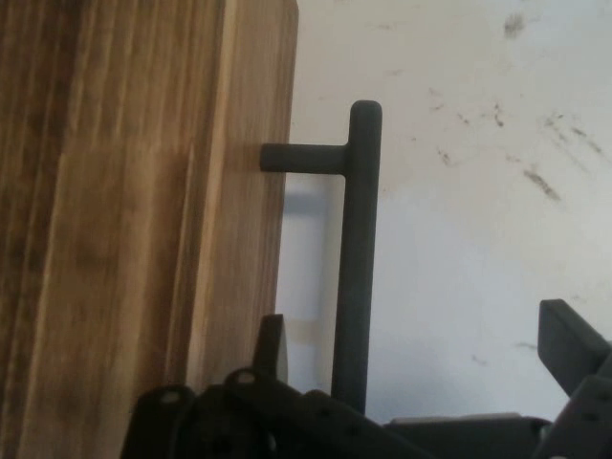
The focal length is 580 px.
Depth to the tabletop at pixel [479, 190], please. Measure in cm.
31.8 cm

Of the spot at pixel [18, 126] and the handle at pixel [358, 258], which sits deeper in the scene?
The handle at pixel [358, 258]

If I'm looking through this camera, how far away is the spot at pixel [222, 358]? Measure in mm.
229 mm

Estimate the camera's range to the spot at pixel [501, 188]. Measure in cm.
31.6 cm

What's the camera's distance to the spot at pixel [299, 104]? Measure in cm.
34.4 cm

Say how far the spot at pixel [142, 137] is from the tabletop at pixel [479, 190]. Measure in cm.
19.0 cm

